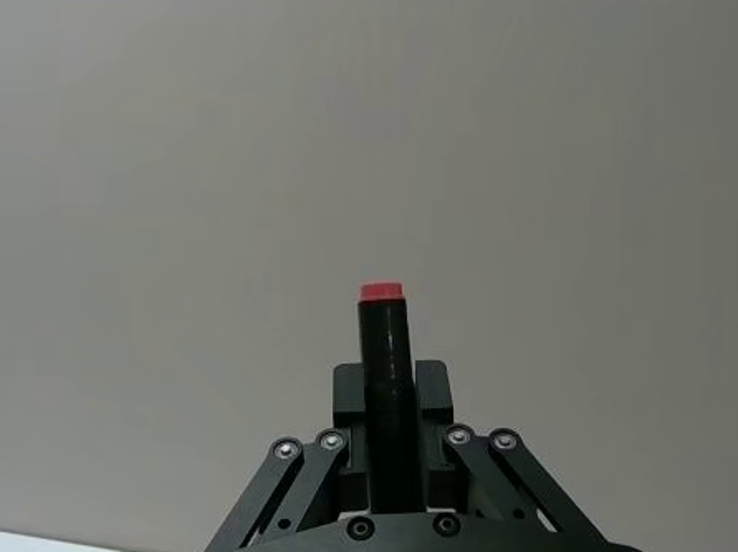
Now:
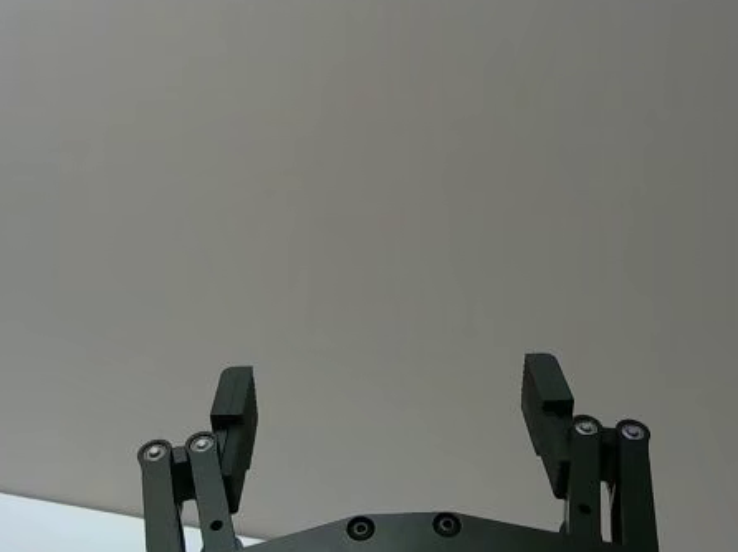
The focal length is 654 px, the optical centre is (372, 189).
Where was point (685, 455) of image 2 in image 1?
[615, 489]
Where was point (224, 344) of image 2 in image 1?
[202, 391]
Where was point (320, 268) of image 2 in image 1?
[288, 323]
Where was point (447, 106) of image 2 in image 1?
[399, 182]
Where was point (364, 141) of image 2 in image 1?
[326, 211]
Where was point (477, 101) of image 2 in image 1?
[425, 179]
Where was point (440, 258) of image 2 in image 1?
hidden
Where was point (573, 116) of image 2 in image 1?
[509, 194]
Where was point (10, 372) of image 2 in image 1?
[1, 417]
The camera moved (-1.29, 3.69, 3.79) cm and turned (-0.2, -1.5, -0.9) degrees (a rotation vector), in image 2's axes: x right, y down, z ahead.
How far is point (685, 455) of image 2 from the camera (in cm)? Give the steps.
Match in image 1: (615, 489)
Lens distortion: small
Corrected for the turn = (615, 489) rotated by (0.2, 1.5, 0.9) degrees = (629, 493)
Disparity in x = 629 - 685 = -56 px
Pixels from centre = 629 - 372 = 257 px
Depth = (focal length × move right - pixels from centre × move ahead) / disparity = (654 × (-1.29) - 257 × 3.79) / (-56) = (-843.66 - 974.03) / (-56) = -1817.69 / (-56) = 32.5 cm
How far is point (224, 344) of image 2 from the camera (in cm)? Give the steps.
Match in image 1: (202, 391)
Lens distortion: small
Corrected for the turn = (202, 391) rotated by (0.2, 1.5, 0.9) degrees = (217, 385)
Disparity in y = 385 - 344 = 41 px
Pixels from centre = 385 - 189 = 196 px
Depth = (focal length × move down - pixels from centre × move ahead) / disparity = (654 × 3.69 - 196 × 3.79) / 41 = (2413.26 - 742.84) / 41 = 1670.42 / 41 = 40.7 cm
